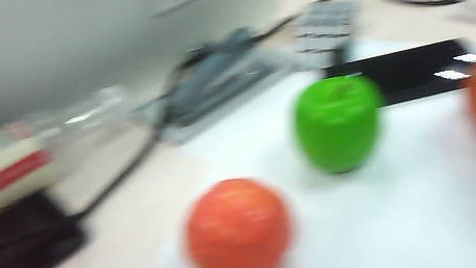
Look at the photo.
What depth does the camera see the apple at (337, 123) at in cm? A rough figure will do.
37
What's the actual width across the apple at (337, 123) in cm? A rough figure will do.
7
